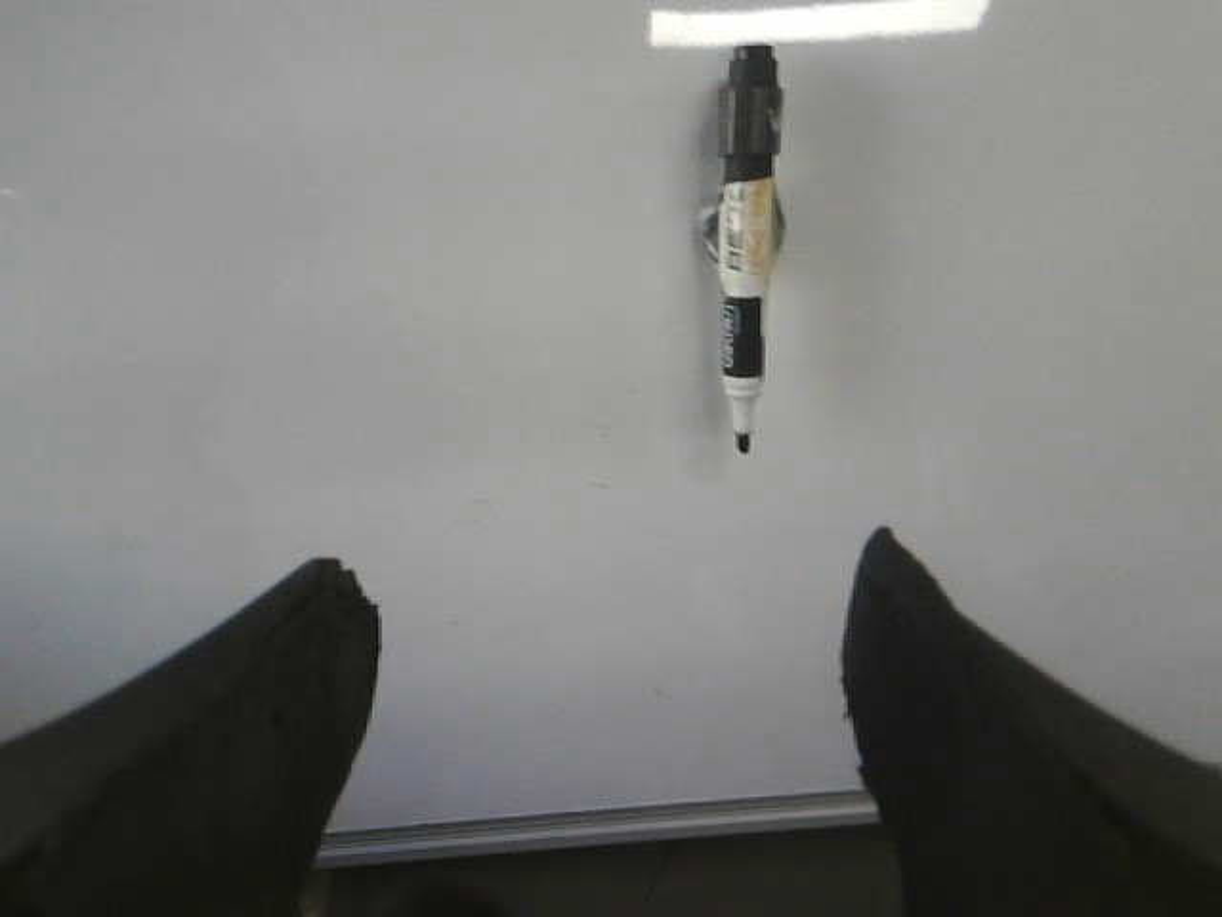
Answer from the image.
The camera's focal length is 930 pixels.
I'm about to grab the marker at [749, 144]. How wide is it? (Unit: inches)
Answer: Around 0.7 inches
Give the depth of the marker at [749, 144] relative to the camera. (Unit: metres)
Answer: Around 0.300 metres
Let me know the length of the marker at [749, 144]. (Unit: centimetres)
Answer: Around 13.7 centimetres
